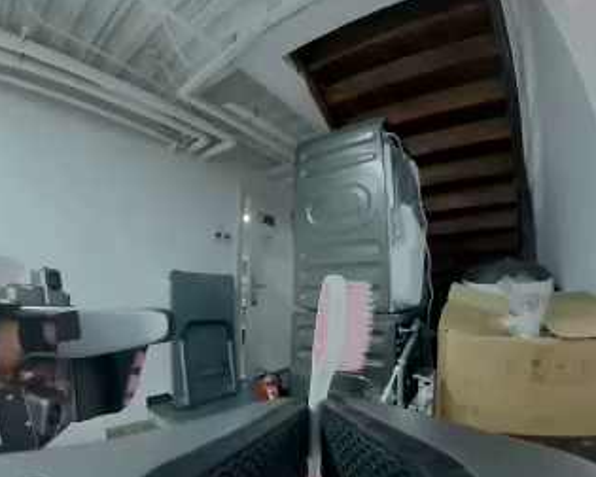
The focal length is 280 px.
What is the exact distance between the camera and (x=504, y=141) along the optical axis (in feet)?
5.278

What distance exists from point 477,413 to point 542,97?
1673mm

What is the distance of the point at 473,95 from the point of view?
4.940ft

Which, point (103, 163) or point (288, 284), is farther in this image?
point (288, 284)

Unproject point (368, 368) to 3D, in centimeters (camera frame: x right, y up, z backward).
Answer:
(27.5, -52.2, -105.8)

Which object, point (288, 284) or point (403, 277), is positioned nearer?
point (403, 277)

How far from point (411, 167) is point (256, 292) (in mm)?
2026

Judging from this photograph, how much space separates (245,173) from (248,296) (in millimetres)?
1295

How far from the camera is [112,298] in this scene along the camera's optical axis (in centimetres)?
190.9

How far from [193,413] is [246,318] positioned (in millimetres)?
1048

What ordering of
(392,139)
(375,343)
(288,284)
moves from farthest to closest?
(288,284)
(392,139)
(375,343)

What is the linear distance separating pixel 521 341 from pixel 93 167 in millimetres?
2607

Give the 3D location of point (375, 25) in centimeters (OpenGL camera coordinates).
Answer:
(44.0, 129.6, -147.2)

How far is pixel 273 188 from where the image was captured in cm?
331.8

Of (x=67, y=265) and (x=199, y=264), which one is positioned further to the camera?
(x=199, y=264)

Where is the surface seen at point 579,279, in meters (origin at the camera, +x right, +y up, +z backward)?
(1.300, -0.177, -0.956)

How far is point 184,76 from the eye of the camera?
1.977 metres

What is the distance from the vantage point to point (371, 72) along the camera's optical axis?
1.698 m

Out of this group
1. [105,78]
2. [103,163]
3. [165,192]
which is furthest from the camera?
[165,192]

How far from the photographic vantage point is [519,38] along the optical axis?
1.293 metres

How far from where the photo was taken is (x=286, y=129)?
2.483 m

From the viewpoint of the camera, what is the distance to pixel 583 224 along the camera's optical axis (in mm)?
888

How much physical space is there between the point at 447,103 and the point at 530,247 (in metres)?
1.515
